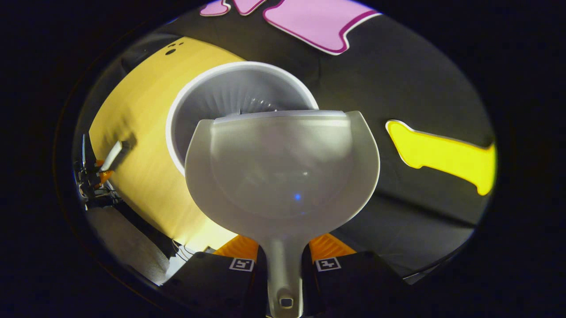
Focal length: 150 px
Question: What is the depth value of the pale grey dustpan at x=283, y=172? Tell me briefly.
Answer: The pale grey dustpan at x=283, y=172 is at a depth of 15.4 cm.

Question: Which has the lower depth value, point x=381, y=229 or point x=233, y=158? Tell me briefly.
Answer: Depth-wise, of point x=381, y=229 and point x=233, y=158, the nearer is point x=233, y=158.

Question: distance from camera to point x=269, y=162? Tell me briefly.
Answer: Point x=269, y=162 appears at a camera distance of 15.6 cm.

Question: Quick one: point x=189, y=172 or point x=323, y=190, which is farther out from the camera? Tell me briefly.
Answer: Of the two, point x=323, y=190 and point x=189, y=172, the farther is point x=323, y=190.

